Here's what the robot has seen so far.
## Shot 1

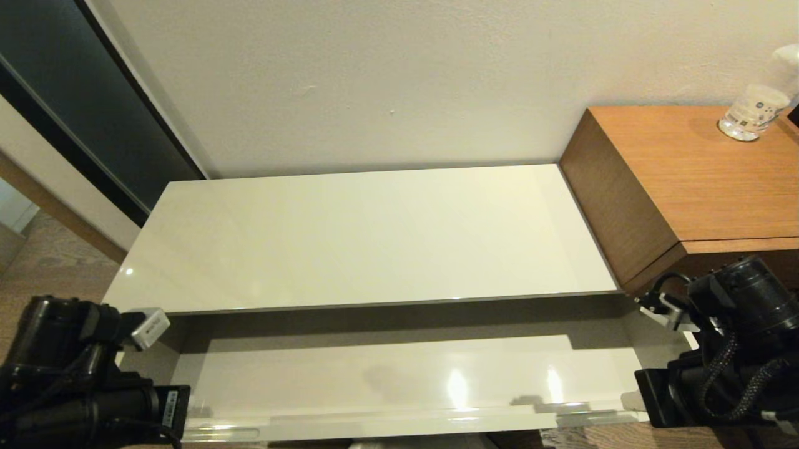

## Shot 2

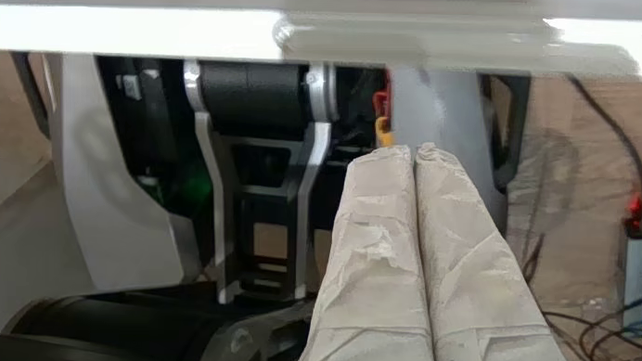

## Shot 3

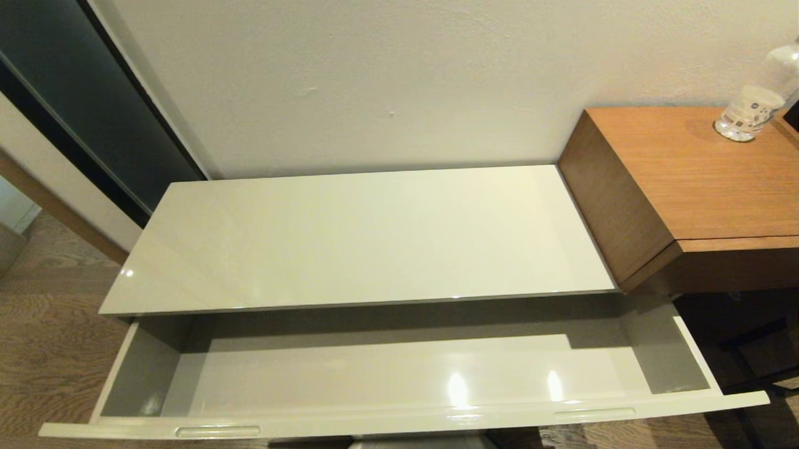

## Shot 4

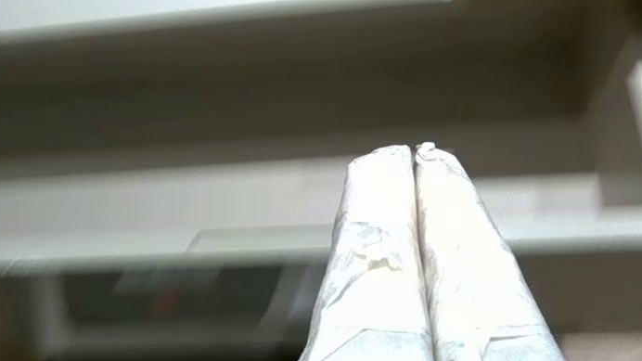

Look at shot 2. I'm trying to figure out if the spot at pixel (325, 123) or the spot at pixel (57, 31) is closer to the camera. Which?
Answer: The spot at pixel (57, 31).
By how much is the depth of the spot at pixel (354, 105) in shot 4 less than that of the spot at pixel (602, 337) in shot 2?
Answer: 341 mm.
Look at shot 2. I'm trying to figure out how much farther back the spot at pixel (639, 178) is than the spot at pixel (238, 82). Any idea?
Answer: 167 mm.
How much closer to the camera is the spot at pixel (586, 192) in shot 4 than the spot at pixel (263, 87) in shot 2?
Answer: 118 mm.
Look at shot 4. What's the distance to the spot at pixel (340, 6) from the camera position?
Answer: 446 mm.
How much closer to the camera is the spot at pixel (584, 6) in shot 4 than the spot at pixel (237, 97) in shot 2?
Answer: 132 mm.
